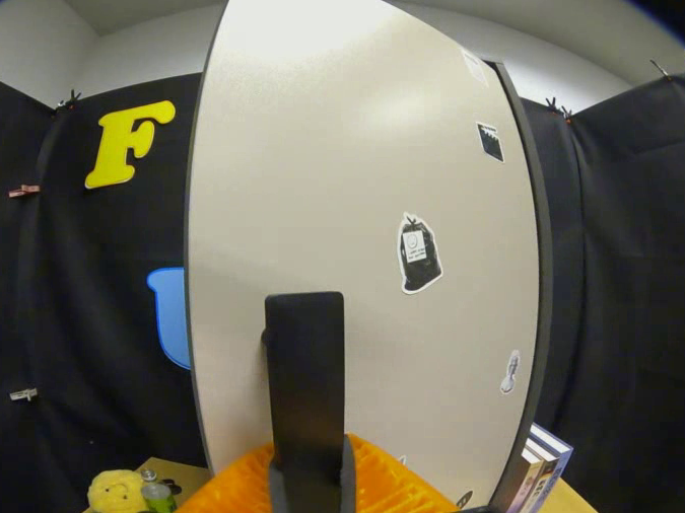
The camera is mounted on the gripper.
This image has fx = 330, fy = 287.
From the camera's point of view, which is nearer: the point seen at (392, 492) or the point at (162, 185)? point seen at (392, 492)
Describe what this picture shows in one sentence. A wide-angle view shows a large pale panel with a black handle and a few stickers, with orange gripper fingers in front of it, black curtains and a yellow letter F behind, and books and a yellow plush toy below.
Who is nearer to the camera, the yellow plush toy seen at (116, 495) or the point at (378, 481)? point at (378, 481)
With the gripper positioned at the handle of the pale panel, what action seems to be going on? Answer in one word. Opening
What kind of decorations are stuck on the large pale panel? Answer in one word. Stickers
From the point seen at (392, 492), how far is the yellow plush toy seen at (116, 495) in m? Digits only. 0.659
